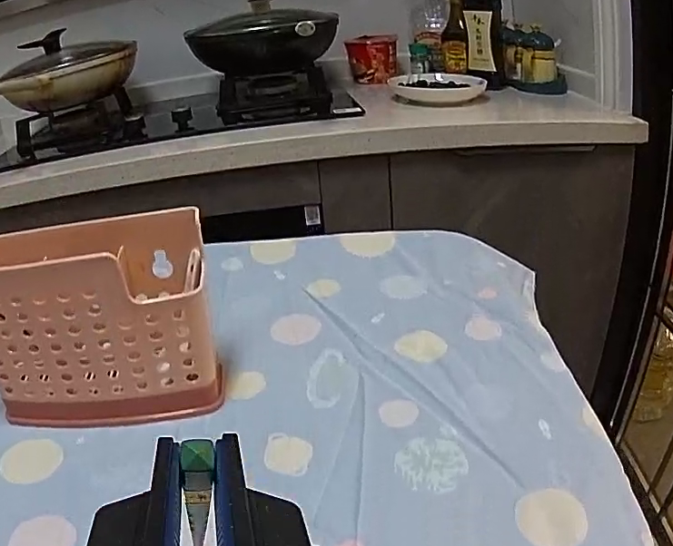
sensor-to-green chopstick @ [197, 454] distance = 12.3 cm
the surface at [347, 44] range from camera = 127.2 cm
the surface at [585, 20] depth (from camera) = 104.2 cm
